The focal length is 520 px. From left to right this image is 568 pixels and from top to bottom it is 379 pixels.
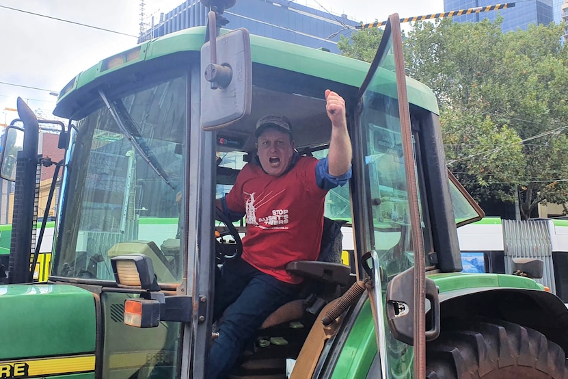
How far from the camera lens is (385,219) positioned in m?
2.04

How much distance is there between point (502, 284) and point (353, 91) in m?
1.12

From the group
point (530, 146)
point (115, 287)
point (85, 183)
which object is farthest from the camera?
point (530, 146)

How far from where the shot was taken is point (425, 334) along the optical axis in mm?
1553

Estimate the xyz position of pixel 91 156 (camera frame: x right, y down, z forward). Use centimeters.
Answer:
(-91, -16, 244)

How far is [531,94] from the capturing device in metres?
15.6

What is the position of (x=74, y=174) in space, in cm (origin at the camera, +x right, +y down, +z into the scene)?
(-103, -8, 255)

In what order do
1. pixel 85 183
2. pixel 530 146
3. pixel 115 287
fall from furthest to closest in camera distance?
pixel 530 146, pixel 85 183, pixel 115 287

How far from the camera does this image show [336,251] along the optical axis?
2880 mm

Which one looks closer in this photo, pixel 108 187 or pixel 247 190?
pixel 108 187

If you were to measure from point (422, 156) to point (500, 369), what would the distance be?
101 centimetres

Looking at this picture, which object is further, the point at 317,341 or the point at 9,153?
the point at 9,153

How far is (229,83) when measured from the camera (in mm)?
1608

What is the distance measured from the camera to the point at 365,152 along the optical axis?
2.24 metres

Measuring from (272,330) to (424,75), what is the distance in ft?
50.9

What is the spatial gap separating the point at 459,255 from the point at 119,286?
160 cm

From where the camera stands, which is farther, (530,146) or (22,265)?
(530,146)

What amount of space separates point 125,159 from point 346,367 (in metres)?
1.26

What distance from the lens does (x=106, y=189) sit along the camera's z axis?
7.66ft

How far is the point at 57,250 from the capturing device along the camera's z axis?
2.57 m

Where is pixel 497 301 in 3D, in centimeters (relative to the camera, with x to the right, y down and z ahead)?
(110, 57, 265)

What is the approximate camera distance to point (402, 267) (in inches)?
70.4

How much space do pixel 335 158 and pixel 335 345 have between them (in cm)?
77
